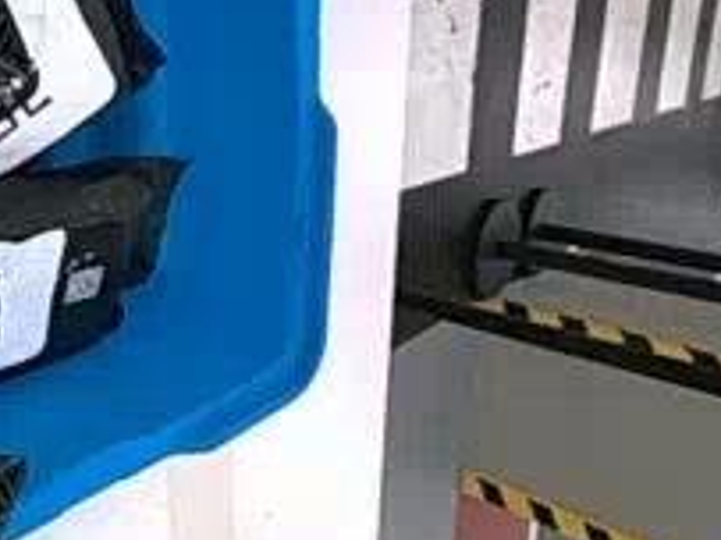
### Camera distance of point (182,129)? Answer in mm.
Maybe 320 mm.

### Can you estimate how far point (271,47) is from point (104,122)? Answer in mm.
My estimate is 75 mm.

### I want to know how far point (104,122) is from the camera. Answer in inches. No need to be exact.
Its depth is about 12 in.

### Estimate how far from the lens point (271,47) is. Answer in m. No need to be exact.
It's 0.30 m away.

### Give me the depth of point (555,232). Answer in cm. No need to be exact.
Looks like 274 cm.

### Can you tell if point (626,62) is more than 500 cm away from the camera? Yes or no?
No

